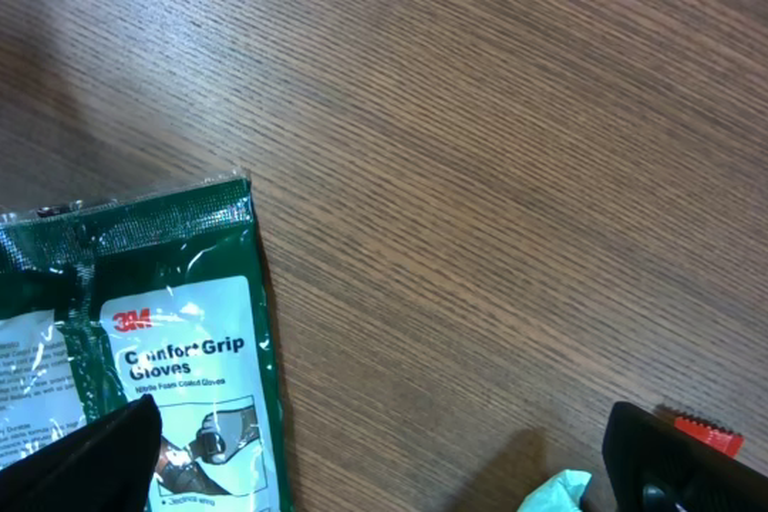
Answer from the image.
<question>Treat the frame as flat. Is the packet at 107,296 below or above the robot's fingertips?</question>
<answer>Above.</answer>
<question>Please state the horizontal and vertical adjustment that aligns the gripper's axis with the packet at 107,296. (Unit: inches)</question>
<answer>4.4 in to the left, 0.8 in down.</answer>
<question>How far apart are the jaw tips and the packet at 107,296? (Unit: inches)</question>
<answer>5.7 in.</answer>
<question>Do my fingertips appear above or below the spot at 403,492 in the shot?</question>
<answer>Above.</answer>
